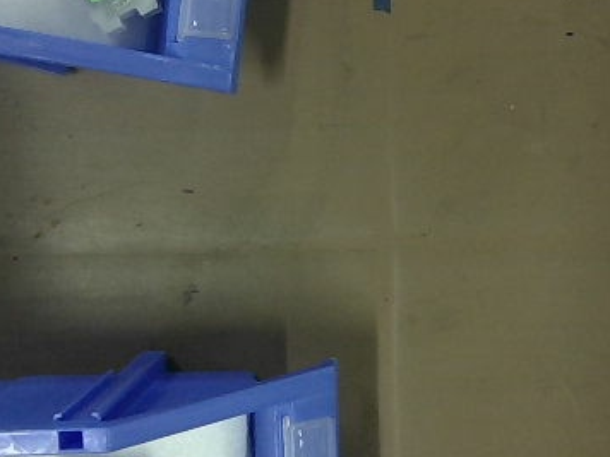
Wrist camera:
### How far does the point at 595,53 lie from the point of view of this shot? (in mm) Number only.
445

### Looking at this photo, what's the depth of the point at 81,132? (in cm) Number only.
47.4

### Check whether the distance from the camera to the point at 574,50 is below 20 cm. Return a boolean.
false

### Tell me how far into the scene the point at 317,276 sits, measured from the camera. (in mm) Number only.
472

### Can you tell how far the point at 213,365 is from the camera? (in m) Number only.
0.483

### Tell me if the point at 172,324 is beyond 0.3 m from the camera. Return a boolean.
true

